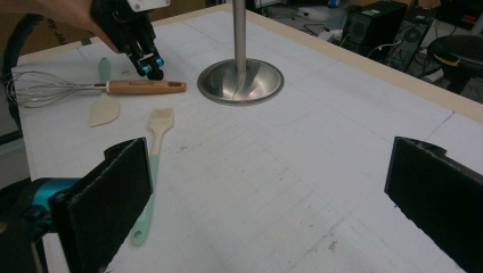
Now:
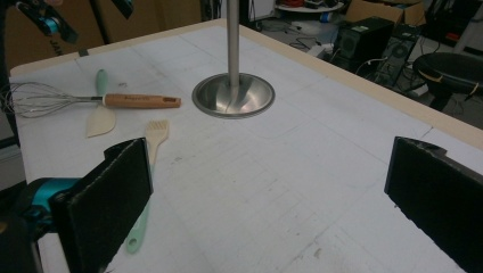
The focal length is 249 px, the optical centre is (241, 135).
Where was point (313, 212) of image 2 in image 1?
[327, 202]
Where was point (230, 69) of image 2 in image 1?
[237, 55]
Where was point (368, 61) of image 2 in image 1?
[379, 47]
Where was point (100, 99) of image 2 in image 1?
[104, 86]
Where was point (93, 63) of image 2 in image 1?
[96, 51]
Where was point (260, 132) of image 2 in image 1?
[269, 119]
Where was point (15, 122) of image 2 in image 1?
[18, 112]
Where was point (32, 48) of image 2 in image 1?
[37, 40]
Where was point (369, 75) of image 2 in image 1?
[381, 60]
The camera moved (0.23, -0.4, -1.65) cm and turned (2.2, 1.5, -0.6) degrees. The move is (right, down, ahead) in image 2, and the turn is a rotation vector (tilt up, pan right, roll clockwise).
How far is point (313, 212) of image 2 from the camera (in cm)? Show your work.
In image 1: (327, 202)
Lens distortion: small
With the camera's turn undone = (327, 202) rotated by (-2.2, -1.5, 0.6) degrees = (320, 213)
Shift in x = 320 - 313 = 7 px, too small to triangulate
Depth by eye: about 27.0 cm
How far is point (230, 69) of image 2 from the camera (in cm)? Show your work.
In image 1: (237, 55)
Lens distortion: small
With the camera's turn undone = (237, 55) rotated by (-2.2, -1.5, 0.6) degrees = (231, 65)
Shift in y = 65 - 69 = -4 px, too small to triangulate
Depth by eye: about 41.3 cm
